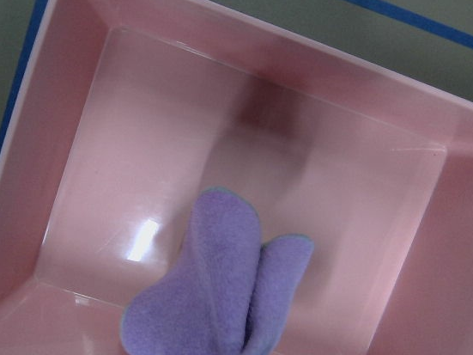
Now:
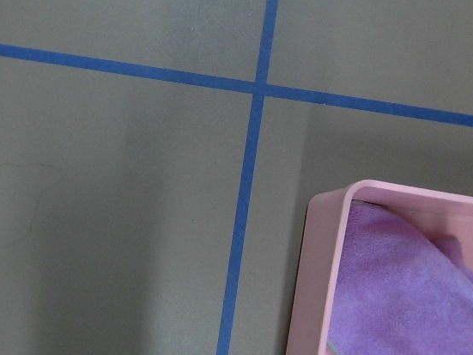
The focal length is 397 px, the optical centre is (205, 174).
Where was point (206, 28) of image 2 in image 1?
out of view
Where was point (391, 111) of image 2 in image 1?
out of view
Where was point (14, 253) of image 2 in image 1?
out of view
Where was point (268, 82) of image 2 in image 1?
out of view
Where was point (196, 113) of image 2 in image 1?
out of view
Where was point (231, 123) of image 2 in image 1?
out of view
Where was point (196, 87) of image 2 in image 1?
out of view
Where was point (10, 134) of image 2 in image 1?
out of view
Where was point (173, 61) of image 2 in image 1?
out of view
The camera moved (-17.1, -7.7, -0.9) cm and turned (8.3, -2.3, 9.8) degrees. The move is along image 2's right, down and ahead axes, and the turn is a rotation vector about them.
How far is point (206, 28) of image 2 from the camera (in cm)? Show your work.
Same point in image 1: out of view, so can't triangulate
Estimated depth ≈ 34.2 cm
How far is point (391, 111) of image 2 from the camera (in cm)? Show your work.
Same point in image 1: out of view, so can't triangulate
Estimated depth ≈ 34.5 cm
